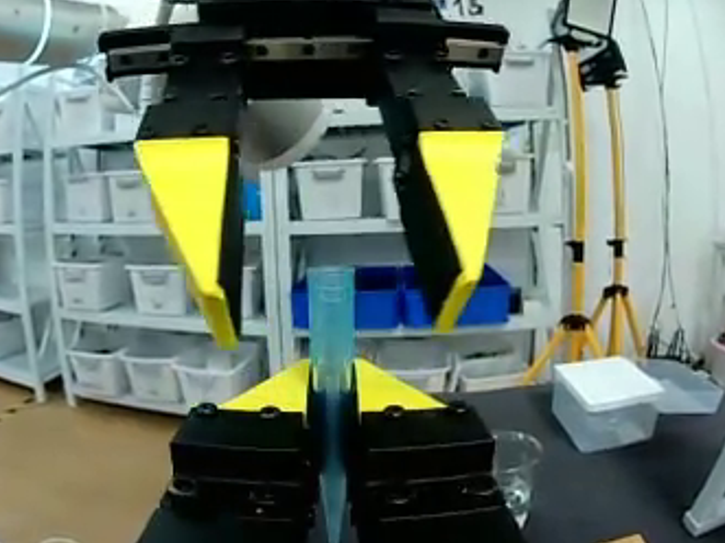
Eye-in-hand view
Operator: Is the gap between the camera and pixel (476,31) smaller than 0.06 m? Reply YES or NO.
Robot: NO.
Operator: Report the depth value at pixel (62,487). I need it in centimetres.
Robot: Approximately 135.3 cm.
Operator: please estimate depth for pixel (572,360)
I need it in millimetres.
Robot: Approximately 1702 mm.
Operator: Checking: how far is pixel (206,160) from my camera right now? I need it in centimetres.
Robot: Approximately 9.7 cm.
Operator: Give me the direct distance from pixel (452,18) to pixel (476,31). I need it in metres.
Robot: Approximately 2.352 m.
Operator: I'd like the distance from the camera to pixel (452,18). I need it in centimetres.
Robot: Approximately 210.0 cm.
